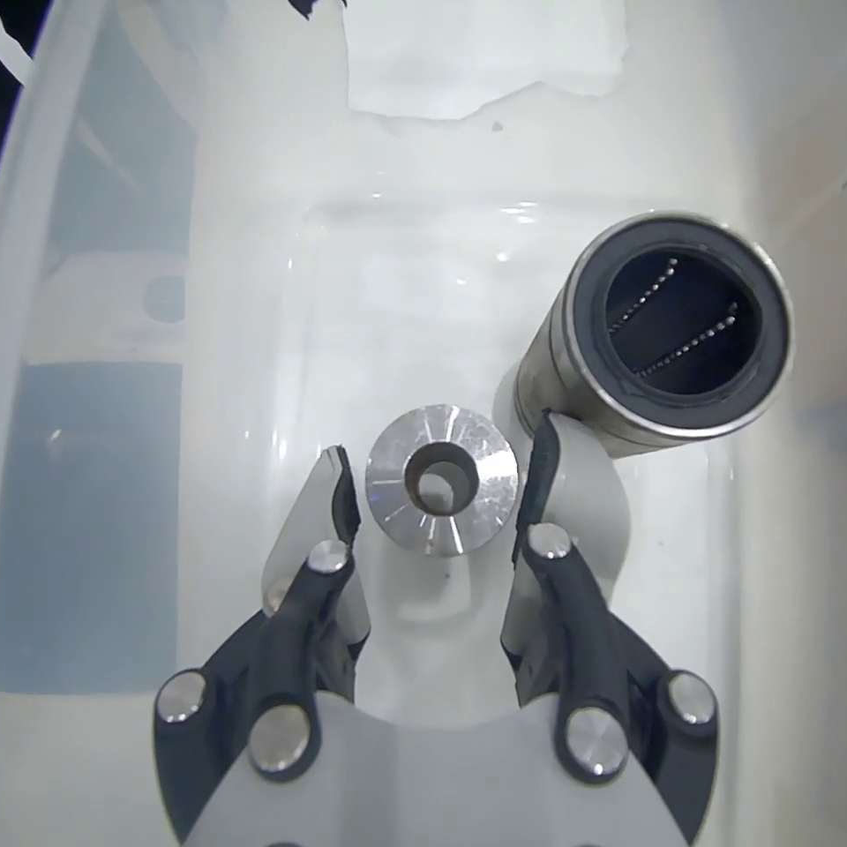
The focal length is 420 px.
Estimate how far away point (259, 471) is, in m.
0.155
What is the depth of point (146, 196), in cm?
16.3
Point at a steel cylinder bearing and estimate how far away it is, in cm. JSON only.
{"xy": [559, 360], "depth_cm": 9.5}
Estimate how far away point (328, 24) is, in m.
0.178
